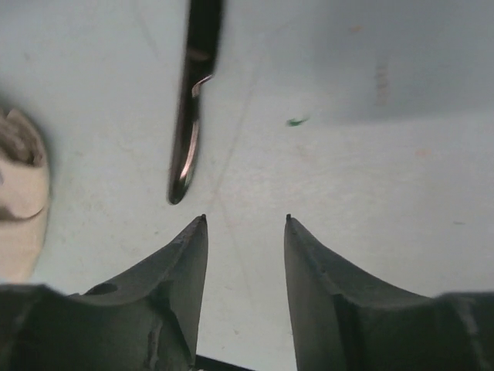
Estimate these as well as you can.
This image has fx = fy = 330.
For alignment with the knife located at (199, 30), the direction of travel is left.
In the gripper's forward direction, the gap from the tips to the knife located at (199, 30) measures 91 millimetres.
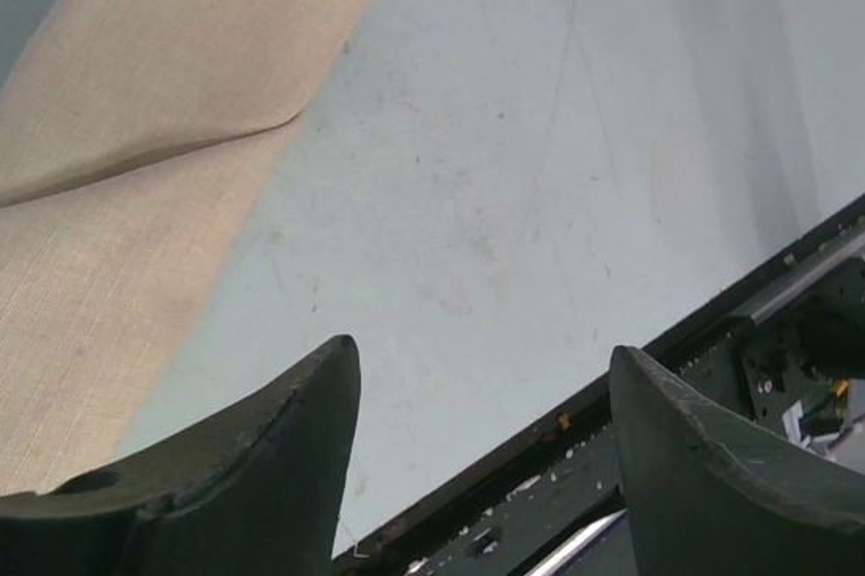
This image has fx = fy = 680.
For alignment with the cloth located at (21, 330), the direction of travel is left.
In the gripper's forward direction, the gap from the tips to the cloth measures 49 millimetres.
